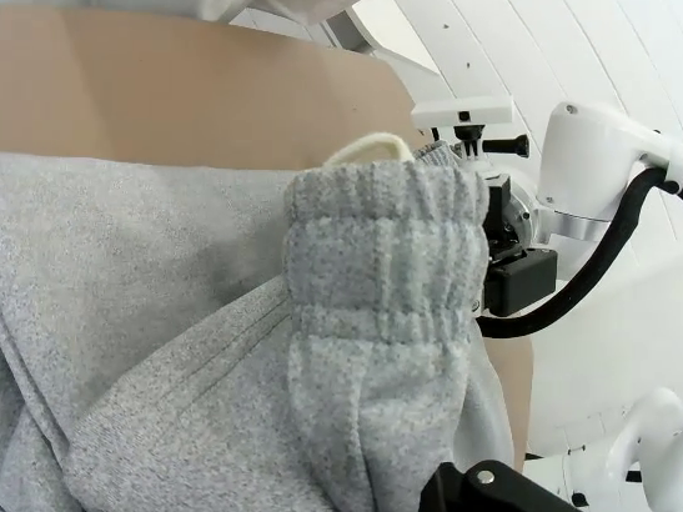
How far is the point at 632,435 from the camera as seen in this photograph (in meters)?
0.612

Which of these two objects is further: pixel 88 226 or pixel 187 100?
pixel 187 100

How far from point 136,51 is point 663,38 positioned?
178.4 centimetres

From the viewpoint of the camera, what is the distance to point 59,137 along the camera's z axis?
6.79 inches

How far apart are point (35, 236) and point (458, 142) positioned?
0.965 ft

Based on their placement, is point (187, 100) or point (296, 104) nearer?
point (187, 100)

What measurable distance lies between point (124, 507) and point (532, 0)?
178.6 centimetres

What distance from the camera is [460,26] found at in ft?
4.876

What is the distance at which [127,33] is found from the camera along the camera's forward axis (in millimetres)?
233

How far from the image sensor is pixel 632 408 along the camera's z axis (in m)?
0.667

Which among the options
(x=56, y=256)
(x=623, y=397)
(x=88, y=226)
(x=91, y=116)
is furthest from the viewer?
(x=623, y=397)

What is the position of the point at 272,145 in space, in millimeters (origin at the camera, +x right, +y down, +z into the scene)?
(-49, -80, 316)

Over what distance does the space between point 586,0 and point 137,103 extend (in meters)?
1.702

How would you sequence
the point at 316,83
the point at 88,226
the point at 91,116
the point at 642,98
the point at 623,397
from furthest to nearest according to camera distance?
the point at 623,397, the point at 642,98, the point at 316,83, the point at 91,116, the point at 88,226

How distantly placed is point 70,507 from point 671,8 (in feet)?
6.396

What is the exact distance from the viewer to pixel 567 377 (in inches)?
68.83

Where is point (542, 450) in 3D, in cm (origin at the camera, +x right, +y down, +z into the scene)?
(97.1, 92.4, 188.4)

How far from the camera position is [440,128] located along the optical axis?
33.2 cm

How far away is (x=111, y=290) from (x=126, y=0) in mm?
210

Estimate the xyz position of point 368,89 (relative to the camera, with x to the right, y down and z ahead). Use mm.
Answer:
(36, -215, 556)

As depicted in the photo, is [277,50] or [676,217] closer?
[277,50]

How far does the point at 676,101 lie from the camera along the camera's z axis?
129.2 cm

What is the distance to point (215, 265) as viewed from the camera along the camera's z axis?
220mm
